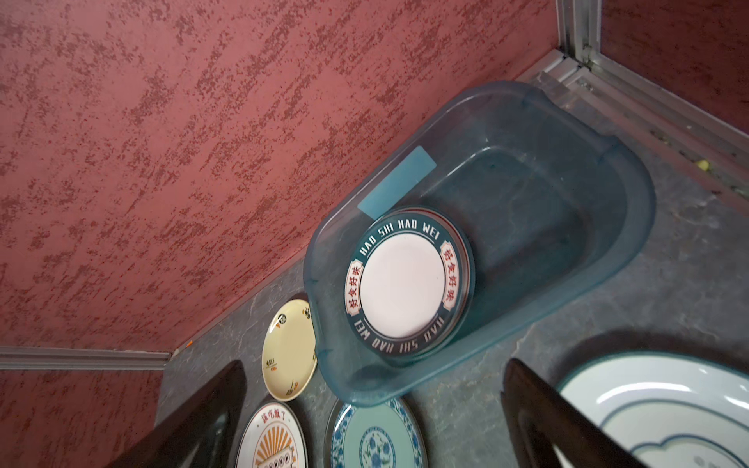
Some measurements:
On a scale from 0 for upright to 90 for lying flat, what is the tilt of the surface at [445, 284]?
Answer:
71°
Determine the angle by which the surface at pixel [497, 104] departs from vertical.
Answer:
10°
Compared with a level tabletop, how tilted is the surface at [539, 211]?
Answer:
1°
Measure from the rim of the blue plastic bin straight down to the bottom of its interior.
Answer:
8 centimeters
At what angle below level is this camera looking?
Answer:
48°
